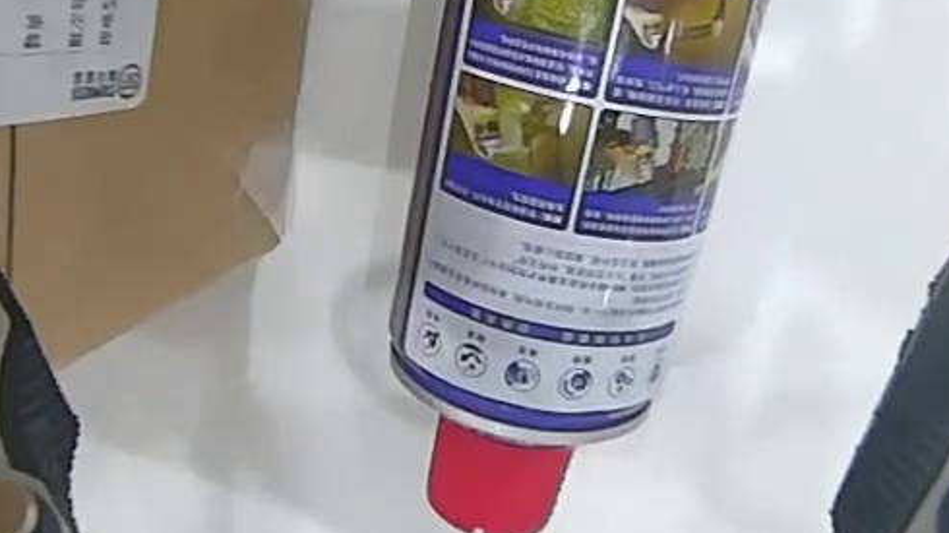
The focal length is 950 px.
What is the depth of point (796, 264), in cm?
23.4
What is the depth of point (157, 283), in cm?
21.3
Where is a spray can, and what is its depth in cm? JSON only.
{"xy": [616, 2], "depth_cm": 16.7}
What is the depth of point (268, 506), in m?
0.298
